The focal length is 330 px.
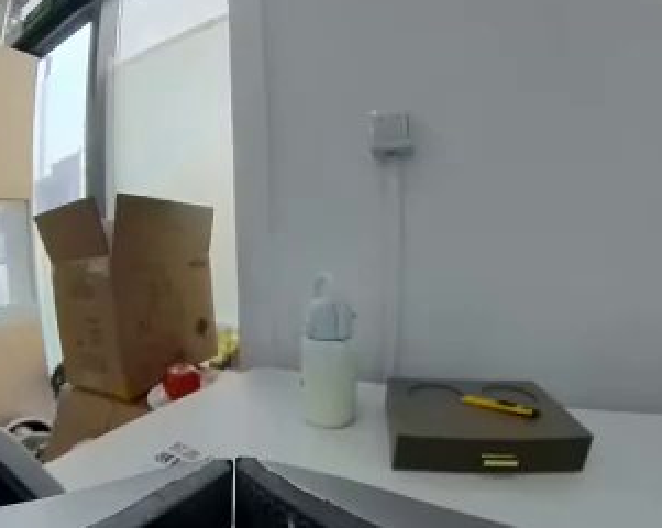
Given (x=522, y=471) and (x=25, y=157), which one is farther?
(x=25, y=157)

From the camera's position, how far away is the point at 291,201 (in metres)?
0.758

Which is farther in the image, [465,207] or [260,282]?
[260,282]

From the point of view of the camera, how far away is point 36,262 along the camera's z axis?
102.2 centimetres

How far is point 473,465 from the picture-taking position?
1.124ft

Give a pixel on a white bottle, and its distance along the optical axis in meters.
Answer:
[328,359], 0.451 meters

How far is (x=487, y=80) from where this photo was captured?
0.636 meters

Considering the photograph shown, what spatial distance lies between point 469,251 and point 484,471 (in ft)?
1.368

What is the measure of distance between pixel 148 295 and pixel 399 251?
0.536m

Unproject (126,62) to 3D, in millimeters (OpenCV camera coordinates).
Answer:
(-911, -1016, 1291)

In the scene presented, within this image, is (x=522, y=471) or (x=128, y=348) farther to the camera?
(x=128, y=348)

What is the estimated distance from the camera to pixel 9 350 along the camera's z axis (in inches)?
33.44

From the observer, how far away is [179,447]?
35.9 cm

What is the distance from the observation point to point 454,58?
2.134 ft

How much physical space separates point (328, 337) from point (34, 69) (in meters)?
1.632

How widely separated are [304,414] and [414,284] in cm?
35.3

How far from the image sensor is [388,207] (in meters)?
0.705

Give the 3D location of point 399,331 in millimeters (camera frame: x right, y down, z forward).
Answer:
(145, 137, 705)
